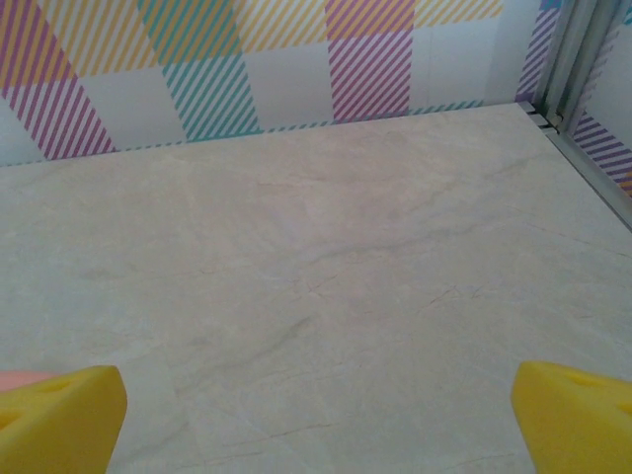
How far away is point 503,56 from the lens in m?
0.420

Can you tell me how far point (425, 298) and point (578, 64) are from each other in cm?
33.1

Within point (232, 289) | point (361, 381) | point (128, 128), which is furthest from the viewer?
point (128, 128)

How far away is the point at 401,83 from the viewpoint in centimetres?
43.2

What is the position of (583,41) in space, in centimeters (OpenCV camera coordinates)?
(27.3, -19.8, 38.7)

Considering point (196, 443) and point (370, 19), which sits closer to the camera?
point (196, 443)

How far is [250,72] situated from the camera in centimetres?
41.1

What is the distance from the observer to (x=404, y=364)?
232mm

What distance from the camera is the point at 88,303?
0.952ft

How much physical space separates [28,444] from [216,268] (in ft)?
0.783

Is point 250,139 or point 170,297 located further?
point 250,139

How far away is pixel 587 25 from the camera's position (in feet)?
1.235

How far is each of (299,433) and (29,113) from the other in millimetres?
446

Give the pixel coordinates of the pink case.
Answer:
(16, 378)

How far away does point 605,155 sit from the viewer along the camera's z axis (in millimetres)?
391

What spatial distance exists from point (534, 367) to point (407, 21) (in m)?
0.394

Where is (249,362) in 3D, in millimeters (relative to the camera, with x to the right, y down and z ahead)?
(-39, 78, 243)

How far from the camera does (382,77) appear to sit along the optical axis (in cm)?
42.6
